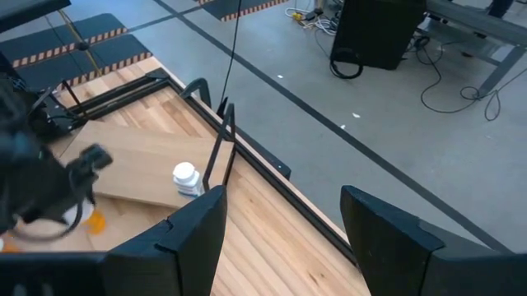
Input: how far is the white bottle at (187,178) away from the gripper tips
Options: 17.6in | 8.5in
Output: 17.6in
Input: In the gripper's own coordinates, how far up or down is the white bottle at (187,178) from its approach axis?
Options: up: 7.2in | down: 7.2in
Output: down: 7.2in
